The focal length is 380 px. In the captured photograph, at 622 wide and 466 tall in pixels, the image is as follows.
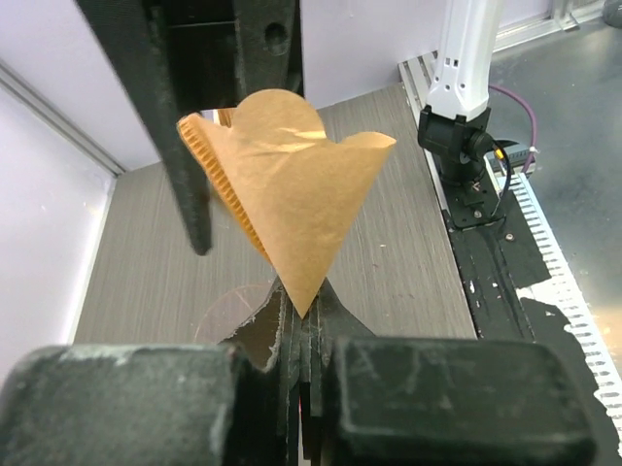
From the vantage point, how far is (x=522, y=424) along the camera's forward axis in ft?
0.100

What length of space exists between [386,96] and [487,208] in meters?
0.326

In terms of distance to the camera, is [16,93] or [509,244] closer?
[509,244]

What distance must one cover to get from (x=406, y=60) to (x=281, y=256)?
796mm

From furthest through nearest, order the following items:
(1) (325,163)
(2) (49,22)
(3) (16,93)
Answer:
(3) (16,93), (2) (49,22), (1) (325,163)

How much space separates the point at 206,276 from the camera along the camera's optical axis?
2.247ft

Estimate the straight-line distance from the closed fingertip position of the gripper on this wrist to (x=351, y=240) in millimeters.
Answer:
474

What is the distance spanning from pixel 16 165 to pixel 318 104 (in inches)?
23.80

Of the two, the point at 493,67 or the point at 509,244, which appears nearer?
the point at 509,244

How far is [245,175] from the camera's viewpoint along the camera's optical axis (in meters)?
0.094

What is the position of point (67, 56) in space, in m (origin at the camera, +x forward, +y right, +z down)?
(0.717, -0.464, -0.339)

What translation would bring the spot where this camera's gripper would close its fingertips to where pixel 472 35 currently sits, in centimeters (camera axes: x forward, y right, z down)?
(25.0, 17.4, -23.0)

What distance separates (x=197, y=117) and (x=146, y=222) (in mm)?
783

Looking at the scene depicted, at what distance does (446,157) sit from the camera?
0.521 m

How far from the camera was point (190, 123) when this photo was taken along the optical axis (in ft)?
0.339

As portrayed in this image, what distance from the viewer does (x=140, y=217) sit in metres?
0.831

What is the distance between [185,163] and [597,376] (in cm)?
49.2

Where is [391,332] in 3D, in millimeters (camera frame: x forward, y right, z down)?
(523, 109, 134)

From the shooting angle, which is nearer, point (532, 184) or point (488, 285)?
point (488, 285)

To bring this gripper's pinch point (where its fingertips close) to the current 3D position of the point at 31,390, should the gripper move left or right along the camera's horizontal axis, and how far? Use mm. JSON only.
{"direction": "left", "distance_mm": 20}

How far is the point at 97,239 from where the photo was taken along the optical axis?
847 millimetres

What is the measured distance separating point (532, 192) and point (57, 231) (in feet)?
2.873

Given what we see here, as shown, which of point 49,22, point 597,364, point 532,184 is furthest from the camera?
point 49,22

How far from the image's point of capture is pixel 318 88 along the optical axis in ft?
2.593

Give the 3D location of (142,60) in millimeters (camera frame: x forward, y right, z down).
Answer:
(126, -56, -58)

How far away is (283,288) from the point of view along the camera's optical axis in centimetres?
11.9

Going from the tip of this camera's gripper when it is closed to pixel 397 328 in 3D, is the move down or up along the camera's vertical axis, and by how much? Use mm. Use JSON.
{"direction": "down", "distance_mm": 110}
